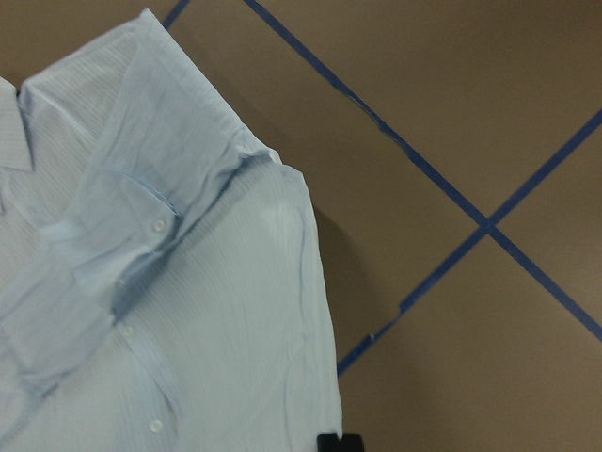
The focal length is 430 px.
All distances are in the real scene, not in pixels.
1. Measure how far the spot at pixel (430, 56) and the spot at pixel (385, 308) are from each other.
Somewhere around 25.6 cm.
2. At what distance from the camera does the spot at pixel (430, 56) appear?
Maybe 43.2 cm.
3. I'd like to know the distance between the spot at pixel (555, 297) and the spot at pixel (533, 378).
The distance is about 8.2 cm.
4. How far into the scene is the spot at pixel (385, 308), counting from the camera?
Approximately 44.7 cm.
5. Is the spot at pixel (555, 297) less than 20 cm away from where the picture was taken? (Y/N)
N
